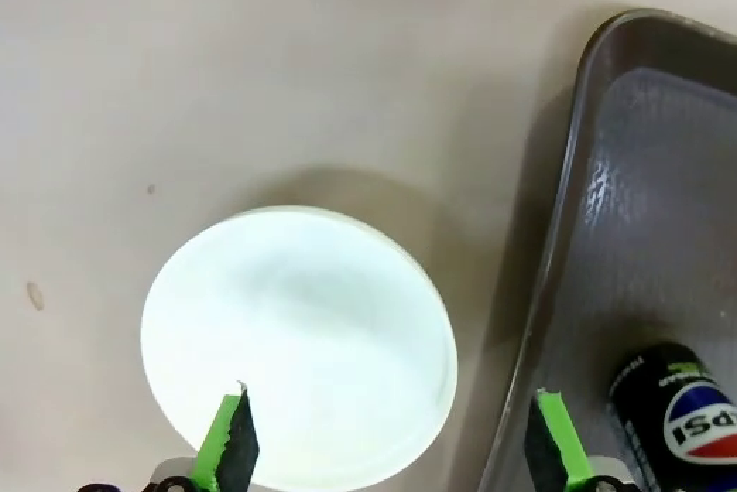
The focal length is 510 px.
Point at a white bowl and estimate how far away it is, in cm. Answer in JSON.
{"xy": [295, 301], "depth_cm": 20.6}
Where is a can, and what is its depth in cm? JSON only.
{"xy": [691, 438], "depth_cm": 14.4}
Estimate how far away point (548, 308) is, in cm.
20.2
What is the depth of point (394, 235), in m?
0.202
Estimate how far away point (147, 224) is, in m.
0.208
